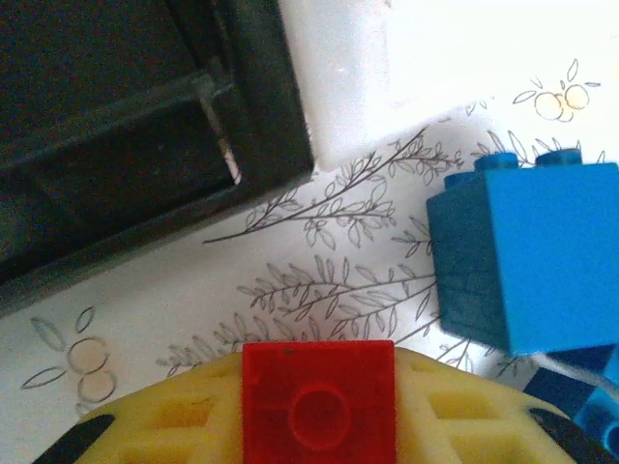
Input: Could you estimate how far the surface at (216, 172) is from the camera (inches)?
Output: roughly 2.7 inches
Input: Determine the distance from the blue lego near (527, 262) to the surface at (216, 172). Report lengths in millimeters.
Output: roughly 64 millimeters
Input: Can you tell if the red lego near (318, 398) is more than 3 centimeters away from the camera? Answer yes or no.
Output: yes
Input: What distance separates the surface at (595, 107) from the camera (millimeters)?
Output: roughly 118 millimeters
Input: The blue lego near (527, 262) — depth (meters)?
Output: roughly 0.077 meters
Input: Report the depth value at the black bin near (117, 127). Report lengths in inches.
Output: roughly 2.3 inches
